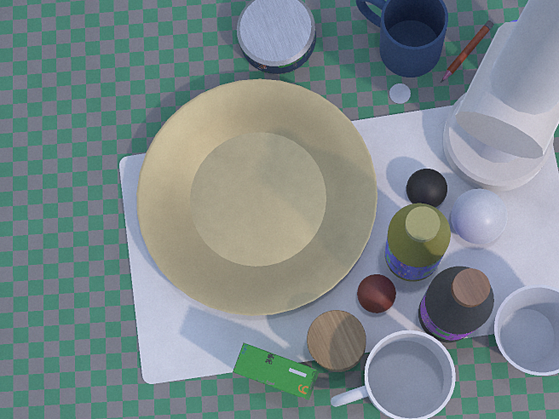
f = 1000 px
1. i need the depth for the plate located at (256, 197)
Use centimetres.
107.3 cm.
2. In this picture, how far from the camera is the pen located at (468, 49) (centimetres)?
108.5 cm.
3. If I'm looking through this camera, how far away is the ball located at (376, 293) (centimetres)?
100.7 cm.
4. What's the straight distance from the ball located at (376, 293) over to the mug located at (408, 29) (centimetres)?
30.0 cm.
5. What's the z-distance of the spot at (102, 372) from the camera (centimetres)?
105.6 cm.
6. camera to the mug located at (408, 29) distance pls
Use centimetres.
109.9 cm.
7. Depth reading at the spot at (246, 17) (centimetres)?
108.4 cm.
